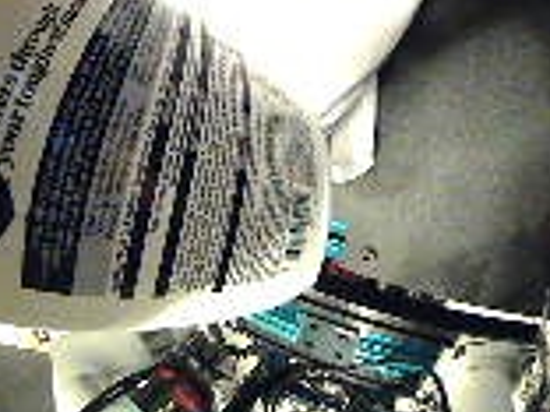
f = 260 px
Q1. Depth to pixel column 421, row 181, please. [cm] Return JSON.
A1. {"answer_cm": 17.2}

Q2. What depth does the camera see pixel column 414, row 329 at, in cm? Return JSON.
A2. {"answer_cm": 30.9}

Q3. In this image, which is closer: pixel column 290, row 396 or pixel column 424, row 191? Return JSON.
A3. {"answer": "pixel column 424, row 191"}

